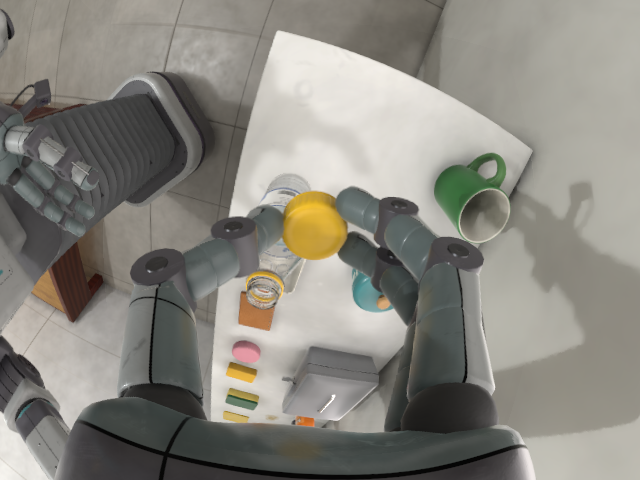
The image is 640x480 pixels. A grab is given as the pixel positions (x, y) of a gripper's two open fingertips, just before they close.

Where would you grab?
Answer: [[228, 343], [265, 353]]

